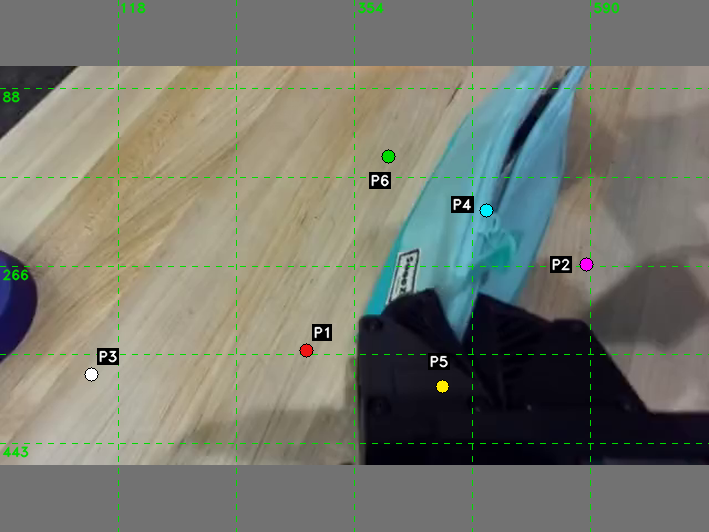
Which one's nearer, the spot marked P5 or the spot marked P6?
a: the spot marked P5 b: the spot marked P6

a

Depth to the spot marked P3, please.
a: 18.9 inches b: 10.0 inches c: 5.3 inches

b

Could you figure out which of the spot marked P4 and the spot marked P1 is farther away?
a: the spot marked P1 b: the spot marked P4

a

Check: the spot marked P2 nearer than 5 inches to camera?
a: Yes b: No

b

